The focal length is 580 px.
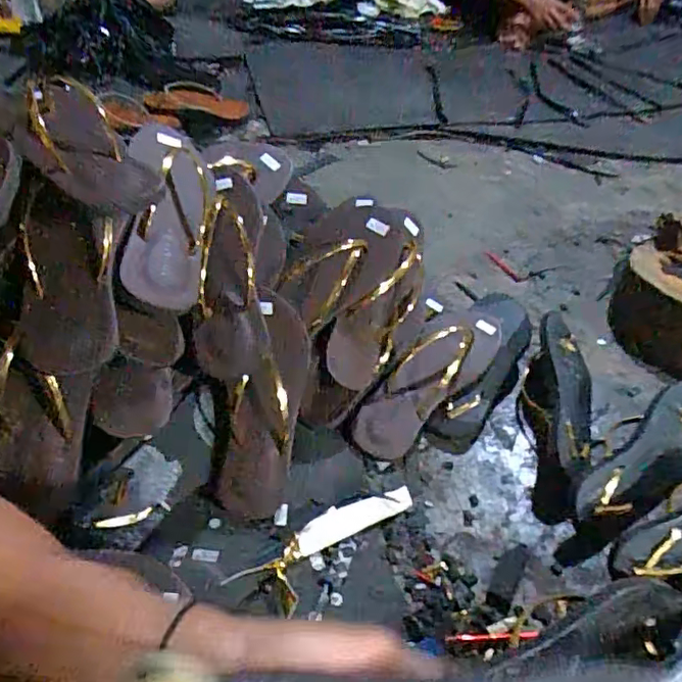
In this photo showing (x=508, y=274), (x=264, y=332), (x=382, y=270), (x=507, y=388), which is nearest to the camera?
(x=264, y=332)

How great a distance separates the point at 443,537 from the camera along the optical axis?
1.987ft

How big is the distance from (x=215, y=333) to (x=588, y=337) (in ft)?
1.764

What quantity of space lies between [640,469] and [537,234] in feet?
1.666

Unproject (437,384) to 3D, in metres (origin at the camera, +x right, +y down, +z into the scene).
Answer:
(0.115, 0.052, 0.694)

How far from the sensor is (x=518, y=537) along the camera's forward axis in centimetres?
60.2

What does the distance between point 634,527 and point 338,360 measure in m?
0.339

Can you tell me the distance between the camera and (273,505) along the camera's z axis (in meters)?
0.593

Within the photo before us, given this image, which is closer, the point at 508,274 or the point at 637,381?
the point at 637,381

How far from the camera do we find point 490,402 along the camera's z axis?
2.317 ft

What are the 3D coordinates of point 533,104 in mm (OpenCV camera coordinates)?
(462, -568, 1397)

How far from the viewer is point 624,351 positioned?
0.791 meters

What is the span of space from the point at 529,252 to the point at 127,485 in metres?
0.741

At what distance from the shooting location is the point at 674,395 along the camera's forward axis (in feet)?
2.091

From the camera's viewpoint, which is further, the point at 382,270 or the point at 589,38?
the point at 589,38

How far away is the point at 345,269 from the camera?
0.625m

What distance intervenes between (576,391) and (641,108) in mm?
1170

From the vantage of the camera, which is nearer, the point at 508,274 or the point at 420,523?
the point at 420,523

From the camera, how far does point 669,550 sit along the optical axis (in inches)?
20.97

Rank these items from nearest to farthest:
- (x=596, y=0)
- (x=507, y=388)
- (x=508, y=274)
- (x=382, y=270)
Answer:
1. (x=382, y=270)
2. (x=507, y=388)
3. (x=508, y=274)
4. (x=596, y=0)

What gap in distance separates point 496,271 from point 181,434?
603 millimetres

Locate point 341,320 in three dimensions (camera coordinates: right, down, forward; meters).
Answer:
(0.001, -0.023, 0.649)

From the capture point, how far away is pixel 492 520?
2.034 ft
